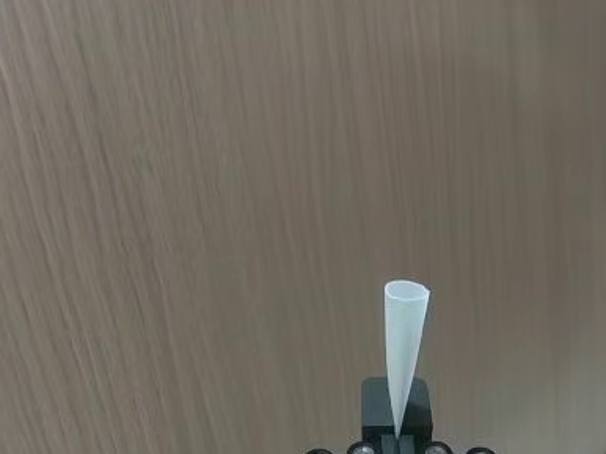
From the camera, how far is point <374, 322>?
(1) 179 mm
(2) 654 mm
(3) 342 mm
(3)
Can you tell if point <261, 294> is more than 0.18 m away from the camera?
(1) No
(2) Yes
(2)
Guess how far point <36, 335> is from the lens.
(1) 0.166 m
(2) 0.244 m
(2)
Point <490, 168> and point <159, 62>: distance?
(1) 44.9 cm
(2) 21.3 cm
(2)
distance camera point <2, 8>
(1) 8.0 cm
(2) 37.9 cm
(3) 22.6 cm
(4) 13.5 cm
(3)
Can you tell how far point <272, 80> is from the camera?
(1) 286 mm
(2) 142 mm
(1)
